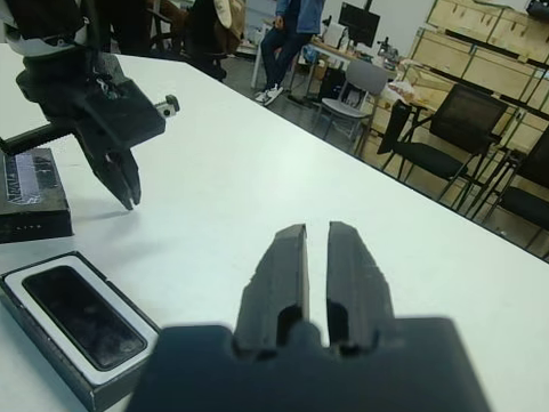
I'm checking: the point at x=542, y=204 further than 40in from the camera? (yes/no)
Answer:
Yes
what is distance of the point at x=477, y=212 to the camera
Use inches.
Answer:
About 92.6in
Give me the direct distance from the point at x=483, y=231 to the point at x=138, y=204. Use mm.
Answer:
About 517mm
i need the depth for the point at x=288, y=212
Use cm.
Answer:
About 42.0cm
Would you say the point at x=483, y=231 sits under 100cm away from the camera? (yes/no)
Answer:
Yes
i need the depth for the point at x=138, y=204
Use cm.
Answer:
About 35.6cm
